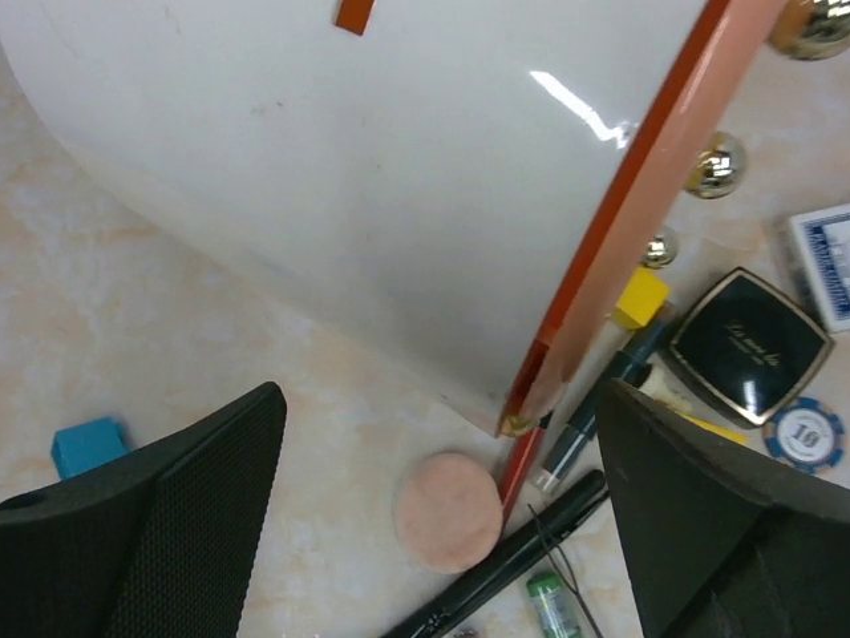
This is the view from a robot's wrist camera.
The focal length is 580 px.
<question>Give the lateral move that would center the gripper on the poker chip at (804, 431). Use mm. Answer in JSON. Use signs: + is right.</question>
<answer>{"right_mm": 190}</answer>
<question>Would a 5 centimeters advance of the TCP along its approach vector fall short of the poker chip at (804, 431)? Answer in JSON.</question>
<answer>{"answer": true}</answer>
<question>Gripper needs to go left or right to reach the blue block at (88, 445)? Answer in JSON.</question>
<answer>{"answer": "left"}</answer>
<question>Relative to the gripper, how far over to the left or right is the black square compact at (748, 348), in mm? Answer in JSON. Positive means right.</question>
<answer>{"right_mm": 158}</answer>
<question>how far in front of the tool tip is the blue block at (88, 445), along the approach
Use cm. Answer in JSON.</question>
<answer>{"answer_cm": 6.9}</answer>
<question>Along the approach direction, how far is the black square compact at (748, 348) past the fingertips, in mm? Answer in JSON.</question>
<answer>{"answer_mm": 96}</answer>
